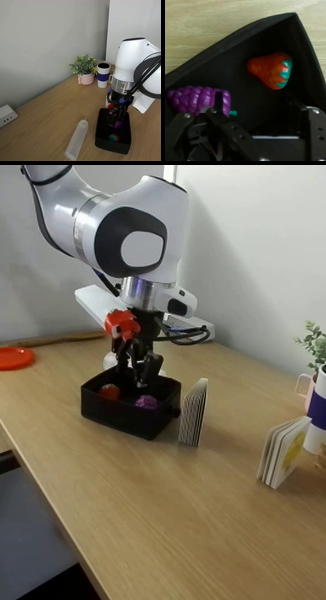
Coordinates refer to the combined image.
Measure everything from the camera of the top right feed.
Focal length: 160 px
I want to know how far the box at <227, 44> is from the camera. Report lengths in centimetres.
The depth is 15 centimetres.
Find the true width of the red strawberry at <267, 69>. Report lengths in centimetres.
About 4 centimetres.
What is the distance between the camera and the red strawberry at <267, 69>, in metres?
The red strawberry at <267, 69> sits about 0.19 metres away.
